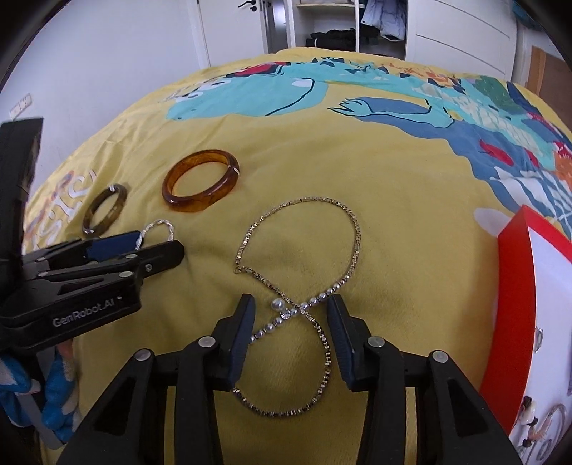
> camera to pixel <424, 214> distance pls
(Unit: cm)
It's about 13.3 cm away.
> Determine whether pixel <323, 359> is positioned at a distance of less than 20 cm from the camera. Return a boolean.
True
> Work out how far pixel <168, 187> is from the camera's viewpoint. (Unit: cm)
The camera is 17.4 cm from pixel <168, 187>.
